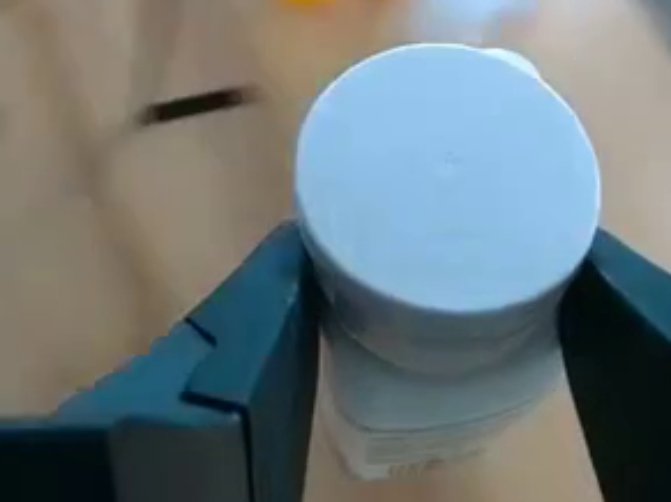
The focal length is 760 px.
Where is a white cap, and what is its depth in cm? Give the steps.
Pixel: (448, 169)
Opposite edges: (313, 253), (591, 148)
Apparent size = √((591 − 313)² + (253 − 148)²) = 297 px
Physical size ≈ 3.8 cm
Distance = focal length × physical size / apparent size = 760 × 3.8 / 297 = 9.7 cm
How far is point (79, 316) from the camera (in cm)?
33.6
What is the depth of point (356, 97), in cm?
9.9
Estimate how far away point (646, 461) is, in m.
0.079
